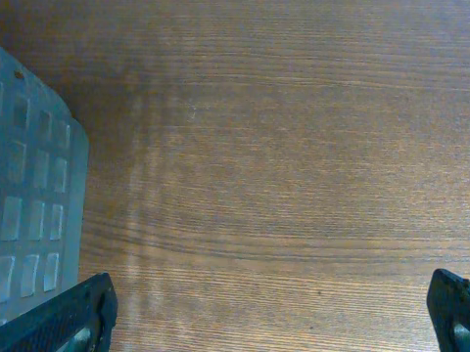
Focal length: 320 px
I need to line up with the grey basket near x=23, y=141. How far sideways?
Roughly 172 millimetres left for the grey basket near x=23, y=141.
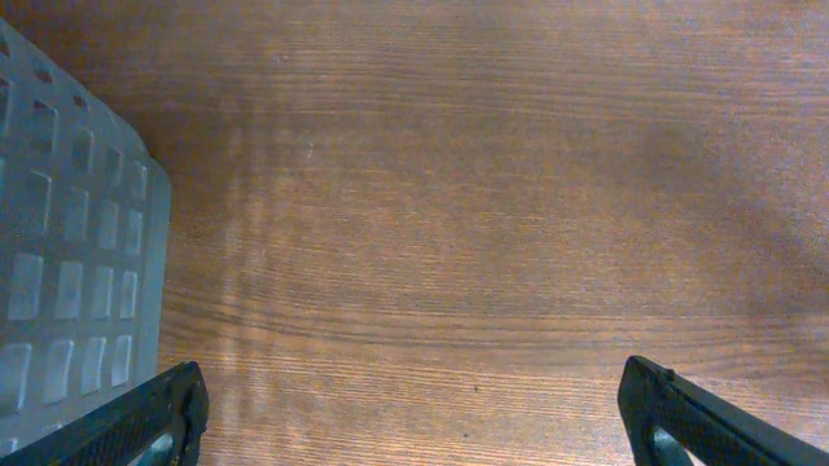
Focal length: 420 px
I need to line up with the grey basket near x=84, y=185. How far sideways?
Roughly 172 millimetres left for the grey basket near x=84, y=185.
